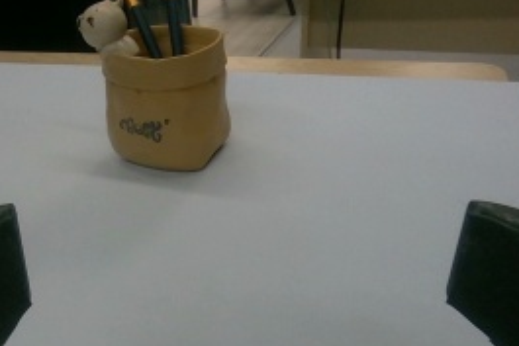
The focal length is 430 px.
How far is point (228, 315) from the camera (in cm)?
18.9
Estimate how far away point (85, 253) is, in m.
0.23
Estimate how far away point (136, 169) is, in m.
0.30
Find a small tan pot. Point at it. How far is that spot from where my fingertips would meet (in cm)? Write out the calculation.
Where the fingertips would meet: pixel (240, 261), depth ≈ 11.2 cm
Small tan pot: pixel (169, 118), depth ≈ 26.2 cm
Ahead = object depth - fingertip depth = 26.2 - 11.2 = 15.0 cm
Right of the fingertips ≈ -3.1 cm
Down from the fingertips ≈ -7.7 cm
Distance = √(ahead² + right² + down²) = √(15.0² + (-3.1)² + (-7.7)²) = 17.1 cm
